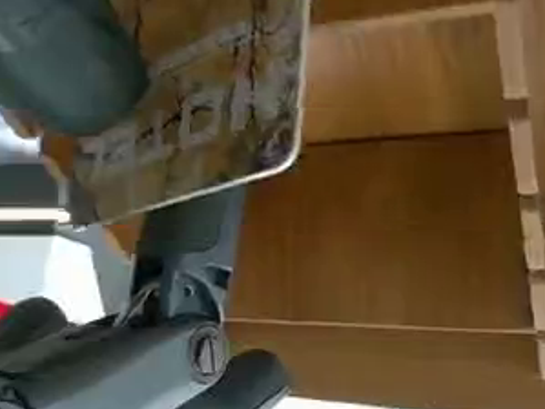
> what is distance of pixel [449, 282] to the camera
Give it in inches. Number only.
8.2
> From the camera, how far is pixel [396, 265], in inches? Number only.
8.4
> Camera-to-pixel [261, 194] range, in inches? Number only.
9.1
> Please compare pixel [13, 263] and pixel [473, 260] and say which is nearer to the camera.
pixel [473, 260]
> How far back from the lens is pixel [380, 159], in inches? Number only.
8.7
